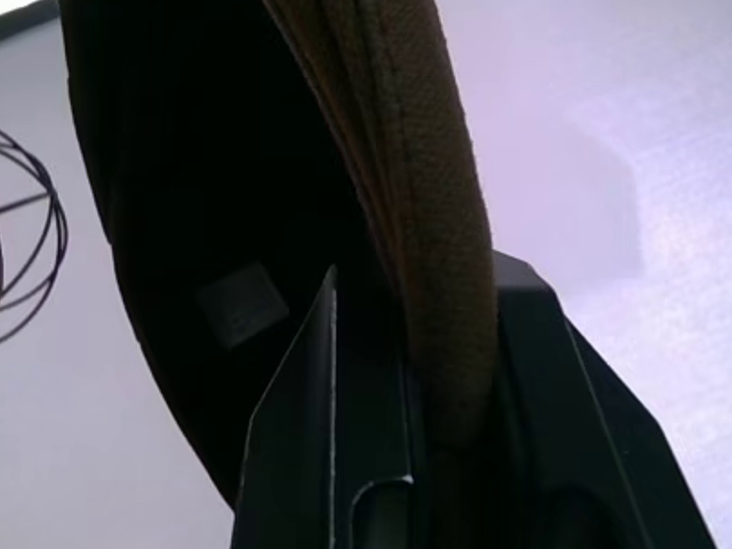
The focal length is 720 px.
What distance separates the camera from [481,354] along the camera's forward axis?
0.07 m

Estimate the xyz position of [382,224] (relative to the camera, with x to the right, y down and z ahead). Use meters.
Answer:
(0.001, -0.005, 0.067)

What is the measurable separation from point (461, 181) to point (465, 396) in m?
0.02

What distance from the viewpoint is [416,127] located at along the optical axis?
0.06m

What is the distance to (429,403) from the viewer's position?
67 millimetres

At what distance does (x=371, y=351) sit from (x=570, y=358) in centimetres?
1.8

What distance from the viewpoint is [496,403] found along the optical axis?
0.07 meters

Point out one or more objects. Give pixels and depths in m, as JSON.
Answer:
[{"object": "cap", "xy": [337, 76], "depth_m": 0.066}]

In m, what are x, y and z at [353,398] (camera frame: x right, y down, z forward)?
(-0.001, 0.011, 0.062)

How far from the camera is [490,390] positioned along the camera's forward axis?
67 mm

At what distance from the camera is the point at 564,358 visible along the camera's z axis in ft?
0.22

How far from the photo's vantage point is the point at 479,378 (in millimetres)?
67

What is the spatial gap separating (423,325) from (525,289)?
0.02m

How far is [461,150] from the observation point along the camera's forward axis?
64mm
